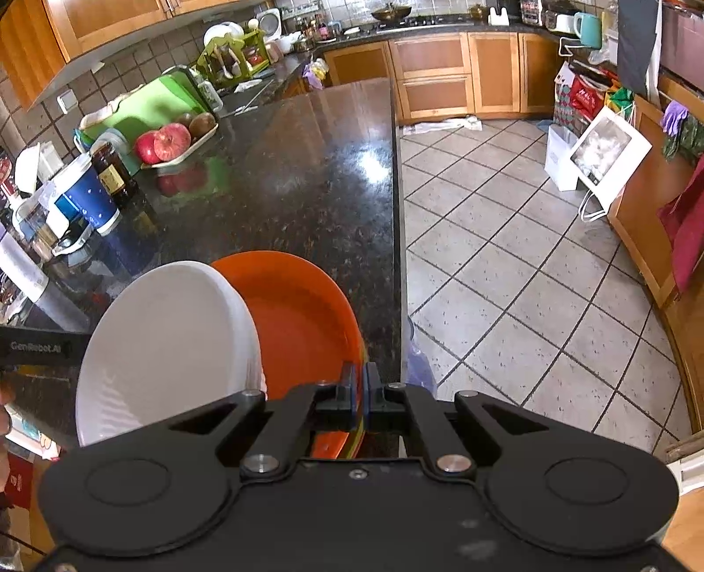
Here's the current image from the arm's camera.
Would pixel 314,375 be more than 320 mm from the camera in this shot? (yes/no) -> No.
Would pixel 303,34 be more than 1000 mm from the camera in this shot? (yes/no) -> Yes.
Would pixel 357,282 be more than 100 mm from the camera in this shot? (yes/no) -> Yes.
Would pixel 205,182 be more than 840 mm from the camera in this shot? (yes/no) -> No.
